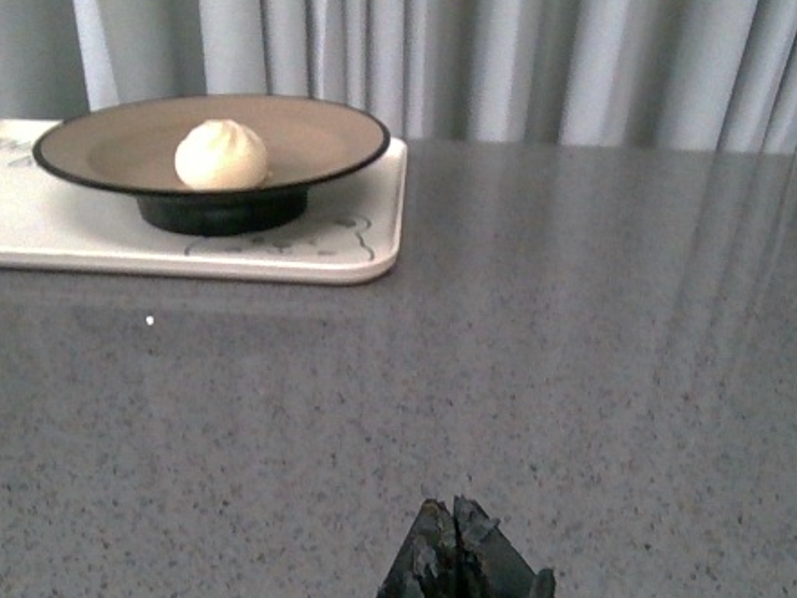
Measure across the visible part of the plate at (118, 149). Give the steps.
True size ≈ 19.0 cm
Edge pixels: (40, 166), (365, 166)
Apparent size = 365 − 40 = 325 px
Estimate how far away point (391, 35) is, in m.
0.631
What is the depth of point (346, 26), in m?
0.632
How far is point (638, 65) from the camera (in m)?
0.655
